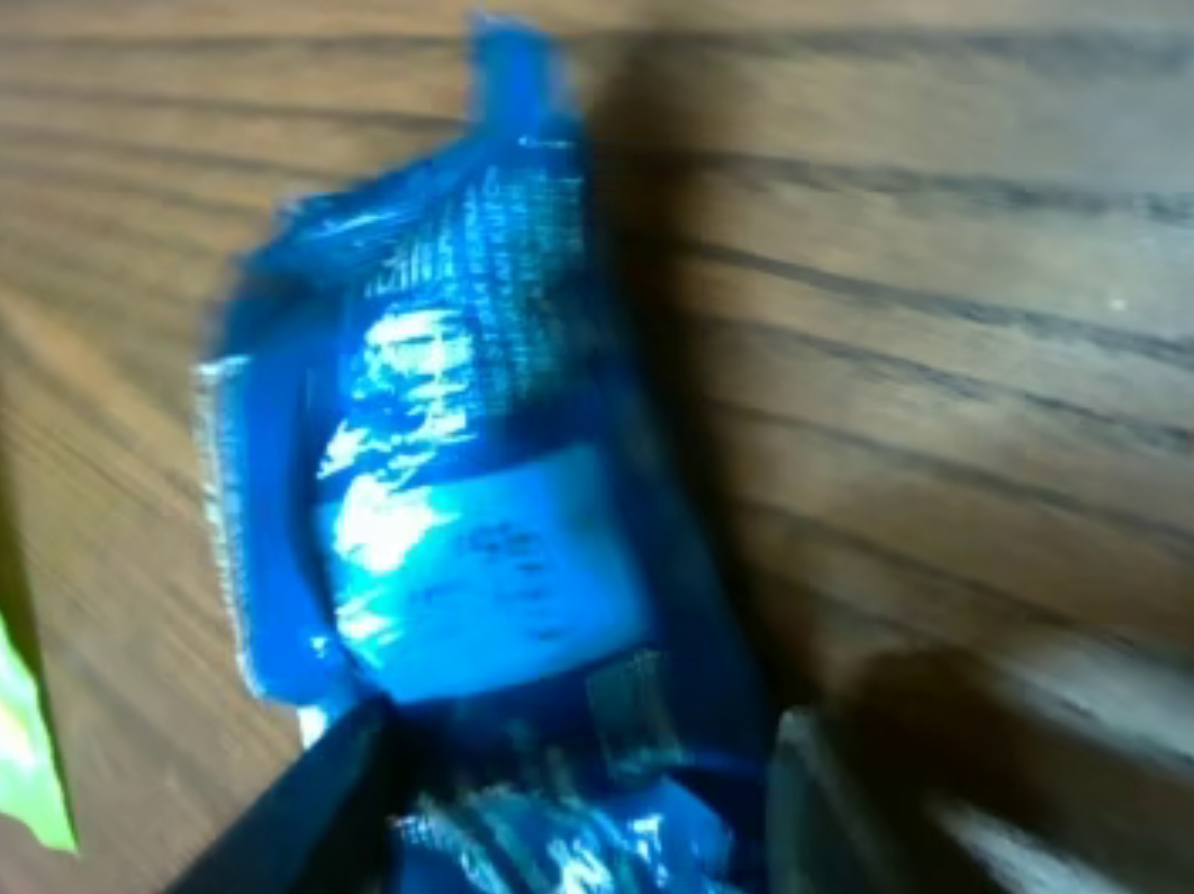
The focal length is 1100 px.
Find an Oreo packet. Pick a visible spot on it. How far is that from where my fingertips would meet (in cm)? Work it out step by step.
Where the fingertips would meet: pixel (581, 764), depth: about 9.5 cm
Oreo packet: pixel (463, 541), depth: about 8.6 cm
Ahead = object depth - fingertip depth = 8.6 - 9.5 = -0.9 cm
Right of the fingertips: about -0.9 cm
Down from the fingertips: about -2.1 cm
Total distance = sqrt(ahead^2 + right^2 + down^2) = sqrt((-0.9)^2 + (-0.9)^2 + (-2.1)^2) = 2.5 cm
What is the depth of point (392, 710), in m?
0.091
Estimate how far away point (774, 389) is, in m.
0.098
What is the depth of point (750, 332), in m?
0.098
